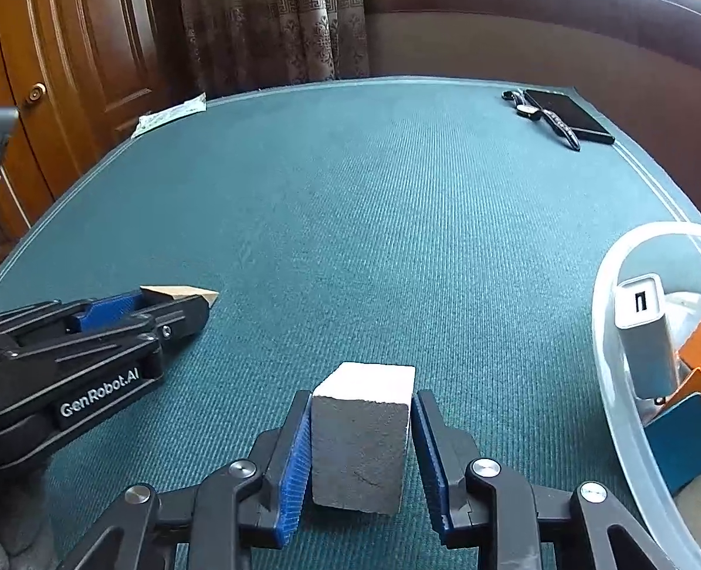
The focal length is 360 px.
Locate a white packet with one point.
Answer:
(168, 116)

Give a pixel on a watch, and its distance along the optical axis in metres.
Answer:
(565,119), 0.333 metres

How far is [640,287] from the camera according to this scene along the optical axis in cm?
10.8

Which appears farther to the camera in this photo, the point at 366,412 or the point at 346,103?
the point at 346,103

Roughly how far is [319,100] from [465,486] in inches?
19.74

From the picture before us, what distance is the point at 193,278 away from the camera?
0.707 ft

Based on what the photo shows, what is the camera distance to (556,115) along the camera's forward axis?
13.54 inches

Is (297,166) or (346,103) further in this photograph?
(346,103)

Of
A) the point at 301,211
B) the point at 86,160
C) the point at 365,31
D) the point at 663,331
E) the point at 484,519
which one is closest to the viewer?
the point at 484,519

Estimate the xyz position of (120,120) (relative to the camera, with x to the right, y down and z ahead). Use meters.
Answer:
(-0.797, -0.578, 0.969)

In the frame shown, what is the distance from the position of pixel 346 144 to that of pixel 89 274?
259 mm

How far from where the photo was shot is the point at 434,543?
99 mm

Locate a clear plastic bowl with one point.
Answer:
(617,269)

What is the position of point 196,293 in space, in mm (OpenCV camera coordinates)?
(-81, 4, 179)

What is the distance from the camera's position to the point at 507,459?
0.380 ft

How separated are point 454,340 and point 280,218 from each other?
0.495 ft

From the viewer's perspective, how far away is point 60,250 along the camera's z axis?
285mm

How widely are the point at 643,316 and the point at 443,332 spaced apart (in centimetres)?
9.1

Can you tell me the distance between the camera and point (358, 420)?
9.8cm

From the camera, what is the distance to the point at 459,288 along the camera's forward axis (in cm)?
18.1

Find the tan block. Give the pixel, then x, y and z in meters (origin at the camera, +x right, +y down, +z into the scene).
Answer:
(185,292), at (-0.090, 0.003, 0.182)
